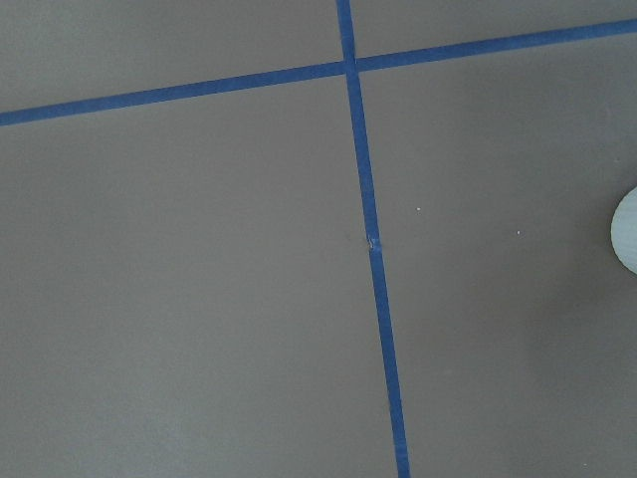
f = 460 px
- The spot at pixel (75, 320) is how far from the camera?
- Somewhere near 368 millimetres.
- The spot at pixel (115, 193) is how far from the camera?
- Somewhere near 358 millimetres.
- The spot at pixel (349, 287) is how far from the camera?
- Somewhere near 361 millimetres.
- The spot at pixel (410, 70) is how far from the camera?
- Somewhere near 345 millimetres.
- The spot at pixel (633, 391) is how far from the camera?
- Somewhere near 365 millimetres.
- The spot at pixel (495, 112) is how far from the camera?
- Somewhere near 347 millimetres.
